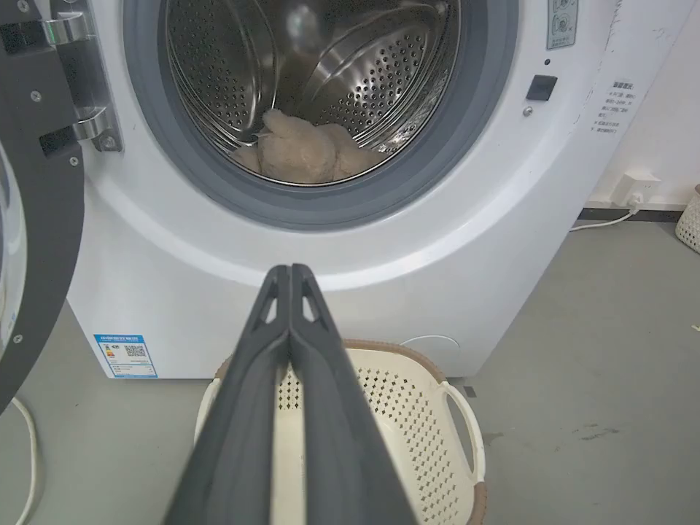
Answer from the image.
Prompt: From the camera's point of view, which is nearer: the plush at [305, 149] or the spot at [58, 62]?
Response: spot at [58, 62]

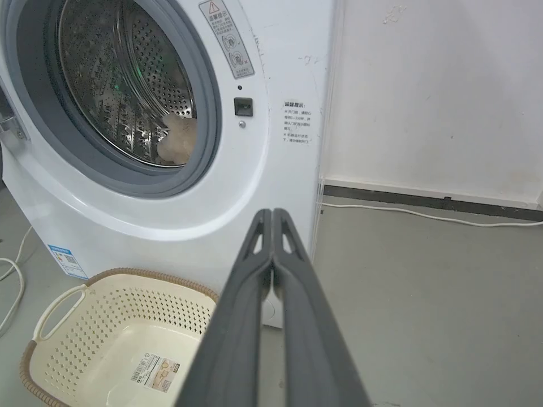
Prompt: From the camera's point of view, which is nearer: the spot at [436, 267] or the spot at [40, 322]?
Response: spot at [40, 322]

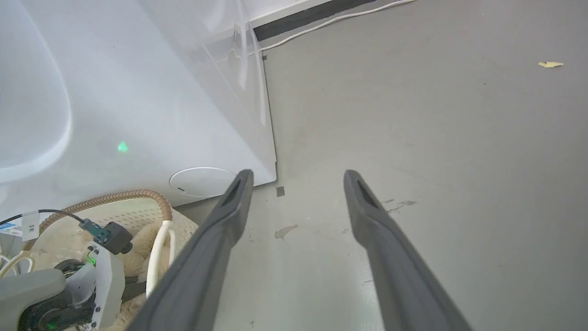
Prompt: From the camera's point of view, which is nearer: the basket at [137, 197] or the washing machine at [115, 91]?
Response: washing machine

